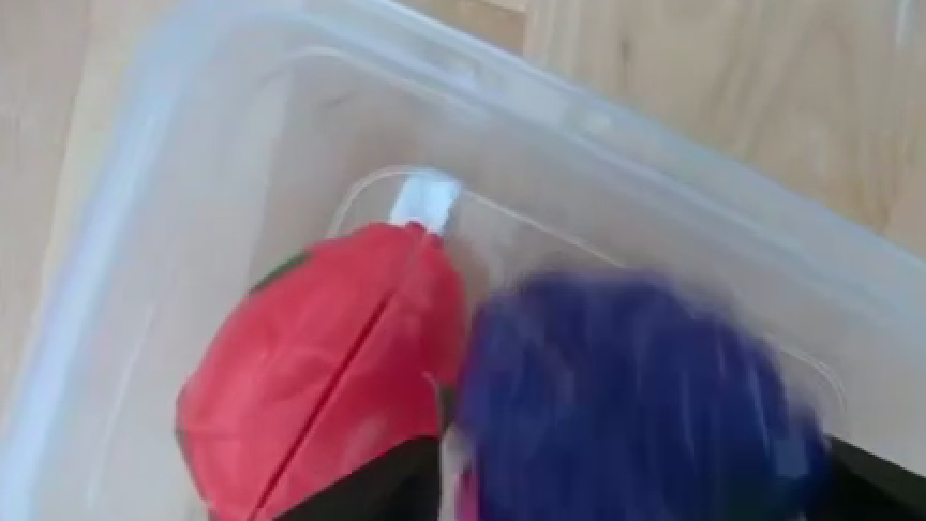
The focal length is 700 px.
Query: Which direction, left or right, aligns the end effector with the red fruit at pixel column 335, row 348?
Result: left
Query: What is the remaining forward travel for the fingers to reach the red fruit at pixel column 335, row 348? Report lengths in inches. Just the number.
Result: 0.6
